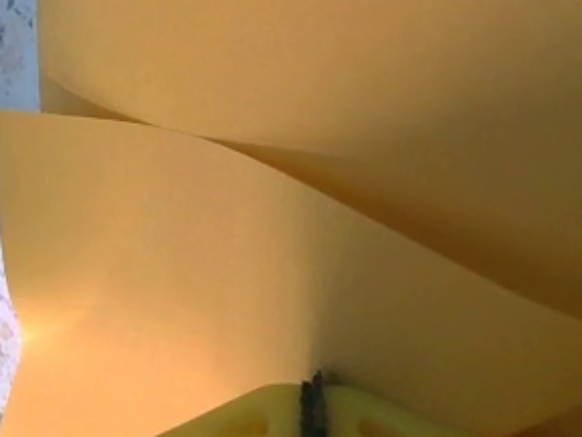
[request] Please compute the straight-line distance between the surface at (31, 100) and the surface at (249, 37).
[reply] 4.7 cm.
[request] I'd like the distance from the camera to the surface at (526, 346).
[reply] 7.8 cm.
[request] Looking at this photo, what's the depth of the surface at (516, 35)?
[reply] 6.9 cm.
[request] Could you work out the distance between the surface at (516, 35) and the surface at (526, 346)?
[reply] 3.0 cm.
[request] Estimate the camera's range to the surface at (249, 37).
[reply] 8.8 cm.
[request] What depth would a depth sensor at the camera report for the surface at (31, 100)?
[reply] 12.0 cm.
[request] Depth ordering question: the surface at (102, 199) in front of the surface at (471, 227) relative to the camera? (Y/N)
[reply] N.
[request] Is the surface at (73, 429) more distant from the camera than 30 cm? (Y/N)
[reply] N.
